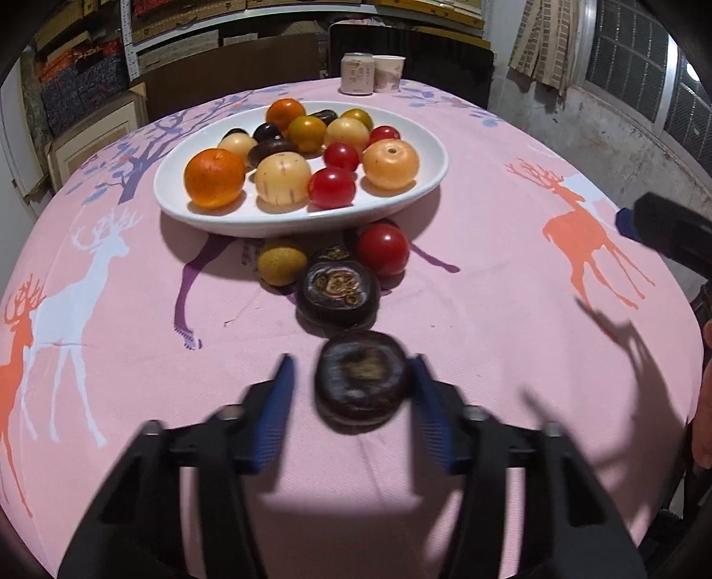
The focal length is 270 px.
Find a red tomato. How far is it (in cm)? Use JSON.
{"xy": [382, 249], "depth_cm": 14.4}
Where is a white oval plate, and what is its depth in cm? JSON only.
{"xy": [400, 200], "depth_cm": 14.7}
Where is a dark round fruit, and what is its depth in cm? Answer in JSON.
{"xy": [337, 290], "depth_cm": 13.0}
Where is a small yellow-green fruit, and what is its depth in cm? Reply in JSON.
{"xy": [281, 266], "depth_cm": 13.9}
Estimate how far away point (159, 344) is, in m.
0.13
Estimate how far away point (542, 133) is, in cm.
107.1
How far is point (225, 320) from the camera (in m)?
0.14
